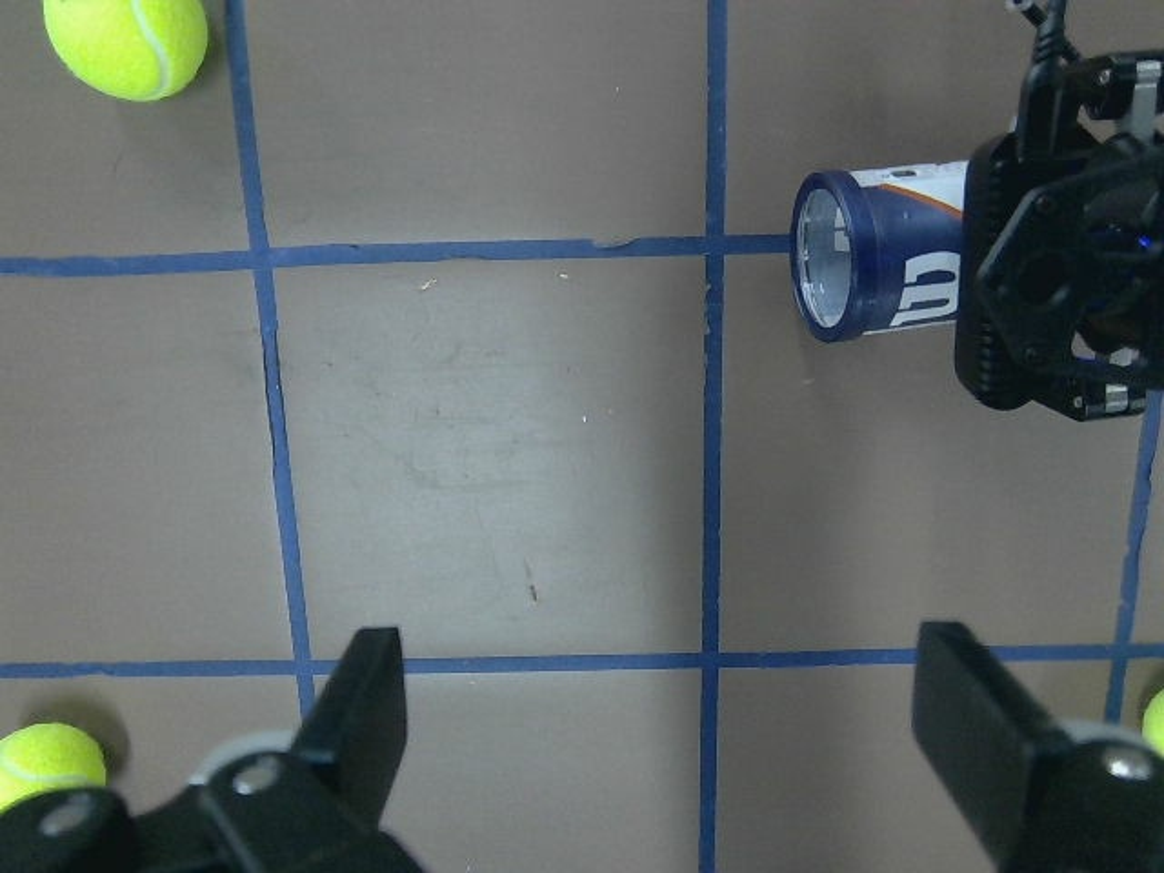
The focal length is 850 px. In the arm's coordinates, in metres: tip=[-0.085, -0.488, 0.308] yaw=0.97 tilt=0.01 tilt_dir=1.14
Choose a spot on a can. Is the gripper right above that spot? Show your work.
Can: at (875, 259)
Going straight down, the gripper lands at: (626, 388)
Offset right in the image: about 0.108 m
Offset up in the image: about 0.068 m
Image right, in the arm's axes = (cos(yaw), sin(yaw)) = (cos(0.97), sin(0.97)) = (0.565, 0.825)
Image up, in the arm's axes = (-sin(yaw), cos(yaw)) = (-0.825, 0.565)
Move = offset right * image right + offset up * image up = 0.108 * (0.565, 0.825) + 0.068 * (-0.825, 0.565) = (0.005, 0.128) m
Goal = tip + move = (-0.085, -0.488) + (0.005, 0.128) = (-0.080, -0.360) m
Distance to move = sqrt(0.005^2 + 0.128^2) = 0.128 m
Lined up (within 0.02 m)? 0.128 >= 0.02, so no
